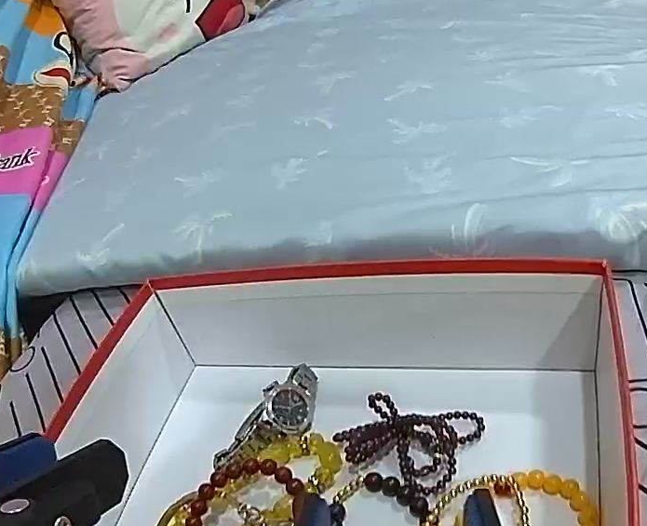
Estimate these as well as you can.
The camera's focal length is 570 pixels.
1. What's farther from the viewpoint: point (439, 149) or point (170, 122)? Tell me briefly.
Point (170, 122), by depth.
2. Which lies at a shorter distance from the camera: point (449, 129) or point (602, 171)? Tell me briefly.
Point (602, 171), I think.
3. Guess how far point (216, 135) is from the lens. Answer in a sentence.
That's 52.1 centimeters.
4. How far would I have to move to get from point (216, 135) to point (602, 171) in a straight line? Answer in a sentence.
The distance is about 33.8 centimeters.
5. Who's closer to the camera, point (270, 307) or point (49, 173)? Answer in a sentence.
The nearer one is point (270, 307).
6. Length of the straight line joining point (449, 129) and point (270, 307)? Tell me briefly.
Somewhere around 21.5 centimeters.
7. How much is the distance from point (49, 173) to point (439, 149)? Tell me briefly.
Estimated: 39.4 centimeters.
